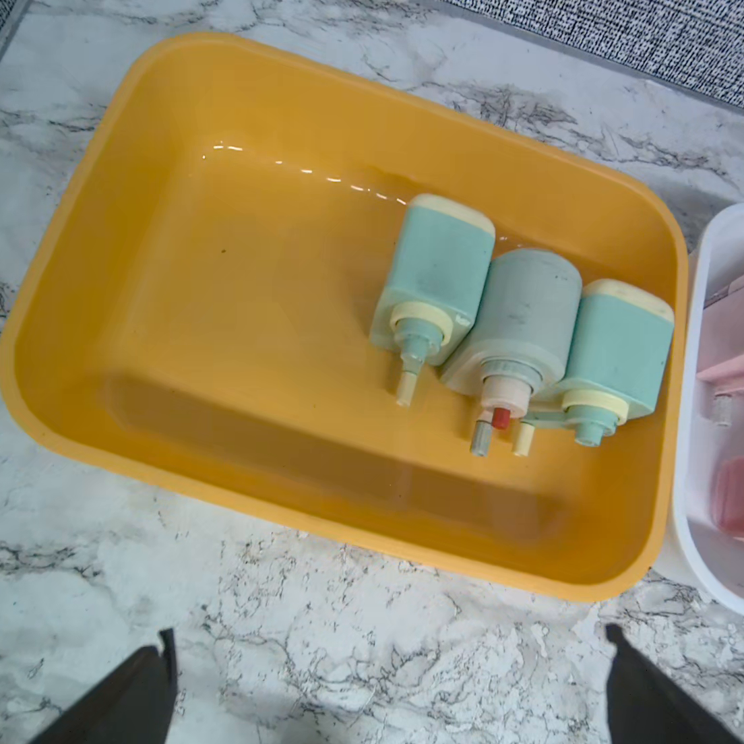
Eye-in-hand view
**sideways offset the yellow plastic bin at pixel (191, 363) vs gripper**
12.0 centimetres to the left or so.

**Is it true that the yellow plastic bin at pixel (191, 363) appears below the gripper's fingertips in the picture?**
No.

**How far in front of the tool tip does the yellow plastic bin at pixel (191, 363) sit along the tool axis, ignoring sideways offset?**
21.1 centimetres more.

